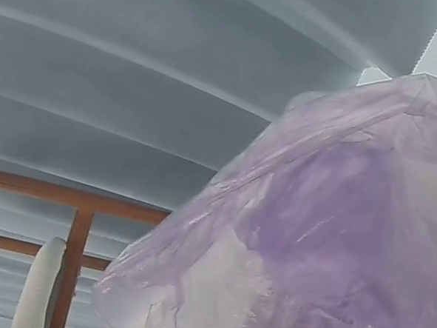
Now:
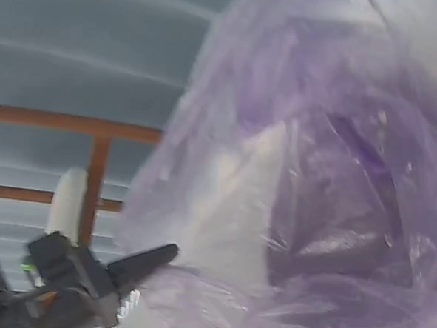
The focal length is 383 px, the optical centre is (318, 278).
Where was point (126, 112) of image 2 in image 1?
[119, 169]
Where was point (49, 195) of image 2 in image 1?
[34, 251]
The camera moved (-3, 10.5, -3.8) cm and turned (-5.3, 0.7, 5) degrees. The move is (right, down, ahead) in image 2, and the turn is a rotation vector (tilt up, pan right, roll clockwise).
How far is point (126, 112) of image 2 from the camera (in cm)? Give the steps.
Same point in image 1: (119, 169)
Lens distortion: too large to triangulate
Depth by eye: about 76.9 cm
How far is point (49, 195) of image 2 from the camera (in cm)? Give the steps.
Same point in image 1: (34, 251)
Lens distortion: too large to triangulate
Depth by eye: about 74.5 cm
